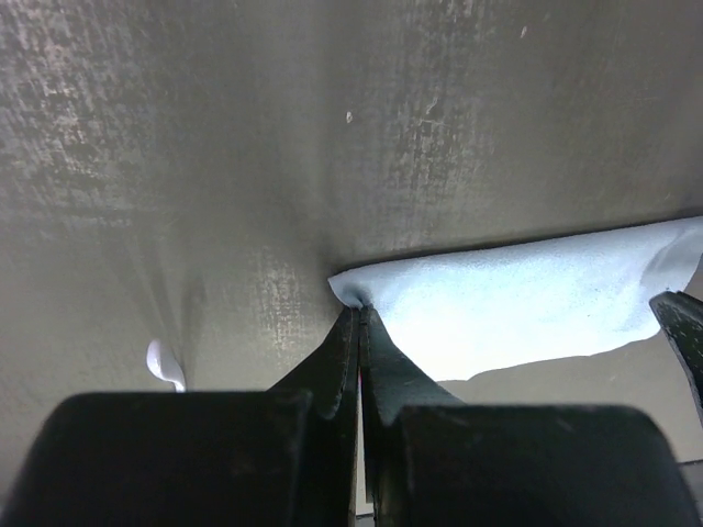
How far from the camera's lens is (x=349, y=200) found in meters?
0.119

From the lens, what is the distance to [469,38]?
3.80 inches

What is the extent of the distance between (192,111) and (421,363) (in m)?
0.125

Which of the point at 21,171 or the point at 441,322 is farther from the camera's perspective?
the point at 441,322

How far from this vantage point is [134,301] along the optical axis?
5.13 inches

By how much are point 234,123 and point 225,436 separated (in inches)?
3.33

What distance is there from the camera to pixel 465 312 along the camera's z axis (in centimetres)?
15.6

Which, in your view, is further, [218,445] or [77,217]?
[77,217]

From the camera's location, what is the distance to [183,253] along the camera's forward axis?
12.2cm

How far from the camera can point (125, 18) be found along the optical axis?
83mm

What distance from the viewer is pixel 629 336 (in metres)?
0.185

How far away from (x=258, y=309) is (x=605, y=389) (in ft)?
0.611

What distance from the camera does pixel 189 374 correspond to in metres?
0.157

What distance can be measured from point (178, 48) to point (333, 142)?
0.039 metres

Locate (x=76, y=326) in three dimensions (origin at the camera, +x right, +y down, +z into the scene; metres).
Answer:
(-0.088, 0.019, 0.132)

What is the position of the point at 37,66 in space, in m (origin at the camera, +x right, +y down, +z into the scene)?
(-0.065, -0.040, 0.086)

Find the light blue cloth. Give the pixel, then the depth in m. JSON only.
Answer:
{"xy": [516, 302], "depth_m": 0.157}

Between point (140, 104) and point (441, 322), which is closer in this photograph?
point (140, 104)
